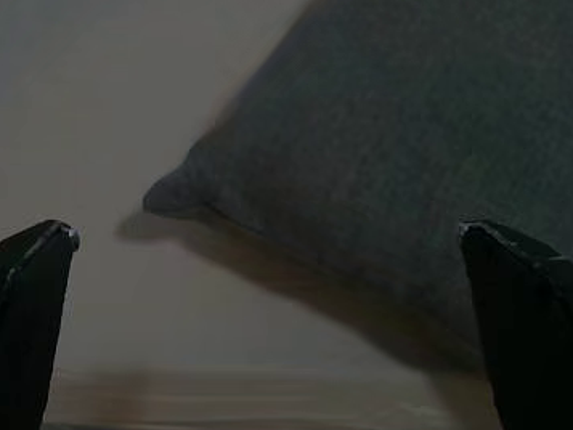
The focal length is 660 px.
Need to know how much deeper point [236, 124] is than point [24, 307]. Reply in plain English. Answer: Roughly 8.9 inches.
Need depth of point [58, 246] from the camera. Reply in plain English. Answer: Roughly 4.0 inches from the viewpoint.
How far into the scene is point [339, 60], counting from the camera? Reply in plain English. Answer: I'd estimate 12.2 inches.
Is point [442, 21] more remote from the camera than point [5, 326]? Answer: Yes.
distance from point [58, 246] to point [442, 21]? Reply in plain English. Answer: Close to 10.2 inches.
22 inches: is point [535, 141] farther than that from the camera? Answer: No.
